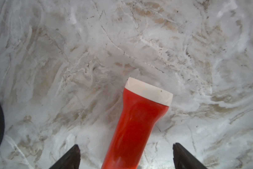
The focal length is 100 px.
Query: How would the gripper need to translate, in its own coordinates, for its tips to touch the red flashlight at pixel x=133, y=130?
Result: right 7 millimetres, up 13 millimetres and forward 9 millimetres
